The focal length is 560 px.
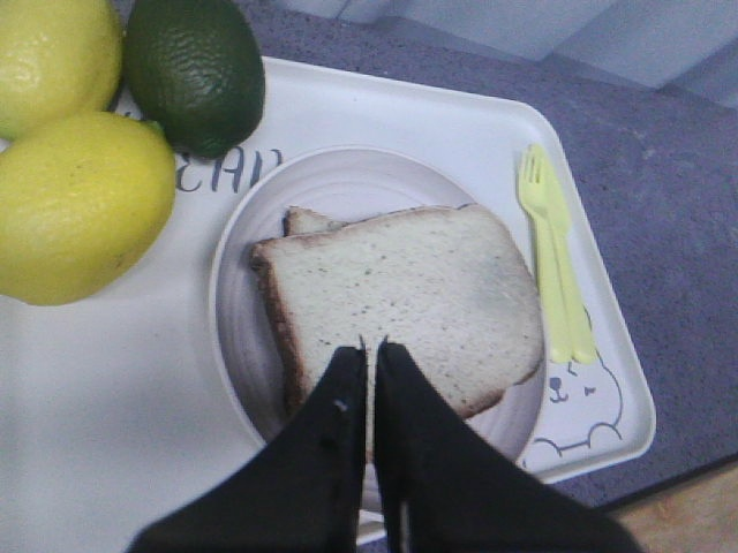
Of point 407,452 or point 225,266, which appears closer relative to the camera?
point 407,452

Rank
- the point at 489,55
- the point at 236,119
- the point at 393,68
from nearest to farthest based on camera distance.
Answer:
1. the point at 236,119
2. the point at 393,68
3. the point at 489,55

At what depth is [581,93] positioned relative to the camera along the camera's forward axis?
0.517 meters

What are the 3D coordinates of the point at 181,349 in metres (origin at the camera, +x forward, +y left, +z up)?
(0.258, 0.086, -0.045)

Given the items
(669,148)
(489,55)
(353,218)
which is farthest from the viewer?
(669,148)

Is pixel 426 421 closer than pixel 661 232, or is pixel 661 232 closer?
pixel 426 421

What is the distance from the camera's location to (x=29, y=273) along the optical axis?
0.666ft

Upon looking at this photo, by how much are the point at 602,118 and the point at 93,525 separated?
0.491m

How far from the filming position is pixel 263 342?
0.270 m

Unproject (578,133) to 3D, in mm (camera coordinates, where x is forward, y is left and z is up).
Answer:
(489, -179, 101)

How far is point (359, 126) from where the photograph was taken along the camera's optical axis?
361 mm

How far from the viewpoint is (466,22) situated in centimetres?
46.3

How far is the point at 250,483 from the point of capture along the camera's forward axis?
69 millimetres

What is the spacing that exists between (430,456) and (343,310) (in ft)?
0.583

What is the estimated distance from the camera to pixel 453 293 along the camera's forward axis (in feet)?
0.910

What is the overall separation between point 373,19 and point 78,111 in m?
0.257

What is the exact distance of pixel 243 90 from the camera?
26.9 cm

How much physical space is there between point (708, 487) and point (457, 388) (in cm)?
22.6

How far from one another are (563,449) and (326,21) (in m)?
0.313

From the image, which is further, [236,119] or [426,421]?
[236,119]

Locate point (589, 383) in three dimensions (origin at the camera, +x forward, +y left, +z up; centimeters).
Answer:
(37.4, -14.4, -8.7)

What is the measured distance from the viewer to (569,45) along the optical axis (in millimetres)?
500

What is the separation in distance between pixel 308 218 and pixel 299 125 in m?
0.076
